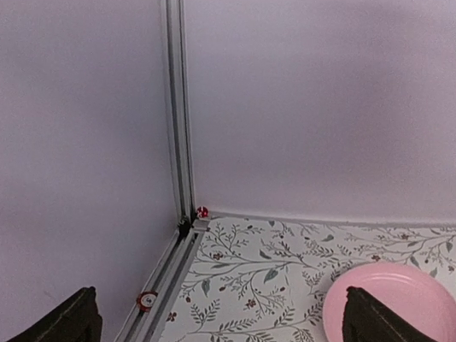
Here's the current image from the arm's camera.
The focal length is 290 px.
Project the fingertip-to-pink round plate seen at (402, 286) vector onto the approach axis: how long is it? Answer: 16.4 cm
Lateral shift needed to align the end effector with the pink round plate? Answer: 26.1 cm right
